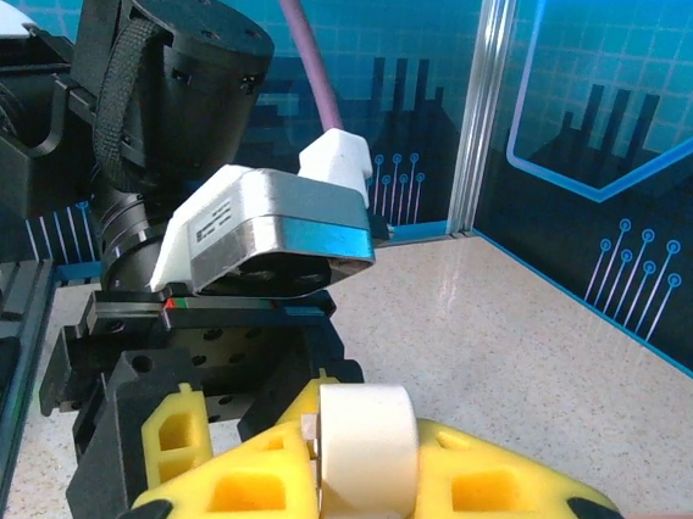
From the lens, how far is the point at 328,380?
7.00 inches

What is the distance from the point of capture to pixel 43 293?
63.9 centimetres

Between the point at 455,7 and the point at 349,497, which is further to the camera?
the point at 455,7

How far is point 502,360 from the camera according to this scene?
0.57 m

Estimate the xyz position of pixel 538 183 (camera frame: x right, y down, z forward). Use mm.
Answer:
(326, -129, 802)

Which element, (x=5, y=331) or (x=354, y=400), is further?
(x=5, y=331)

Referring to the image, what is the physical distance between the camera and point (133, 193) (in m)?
0.21

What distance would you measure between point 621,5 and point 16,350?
858mm

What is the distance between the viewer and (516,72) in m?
0.82

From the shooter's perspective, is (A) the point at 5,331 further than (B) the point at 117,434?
Yes

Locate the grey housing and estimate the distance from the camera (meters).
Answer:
(260,236), 0.117 meters

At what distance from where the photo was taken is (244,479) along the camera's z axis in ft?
0.23

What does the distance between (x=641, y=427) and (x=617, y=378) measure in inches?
3.10

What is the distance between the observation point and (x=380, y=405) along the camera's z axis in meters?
0.08

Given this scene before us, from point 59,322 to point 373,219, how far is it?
0.57 metres

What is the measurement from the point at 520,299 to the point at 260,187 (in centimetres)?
65.1

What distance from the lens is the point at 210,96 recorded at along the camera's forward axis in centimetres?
18.1

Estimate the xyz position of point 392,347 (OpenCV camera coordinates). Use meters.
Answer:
(0.056, 0.108, 0.579)
